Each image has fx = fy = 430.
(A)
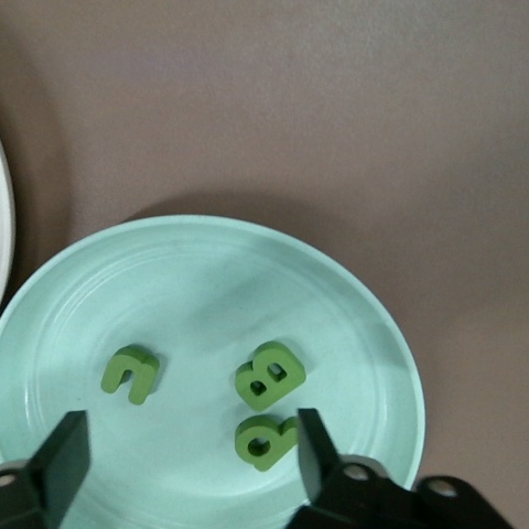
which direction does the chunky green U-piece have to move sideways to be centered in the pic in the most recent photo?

Right

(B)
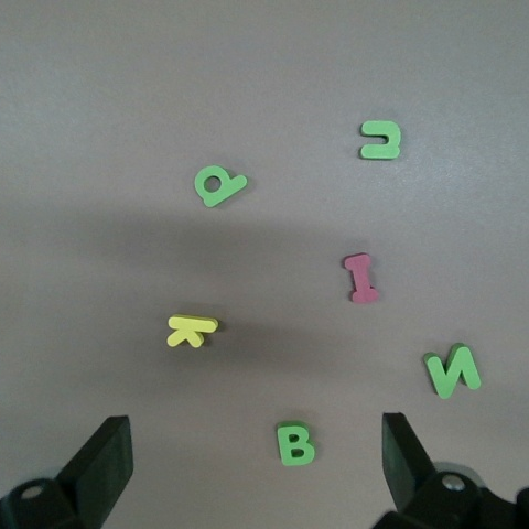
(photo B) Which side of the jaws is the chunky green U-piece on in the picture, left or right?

Right

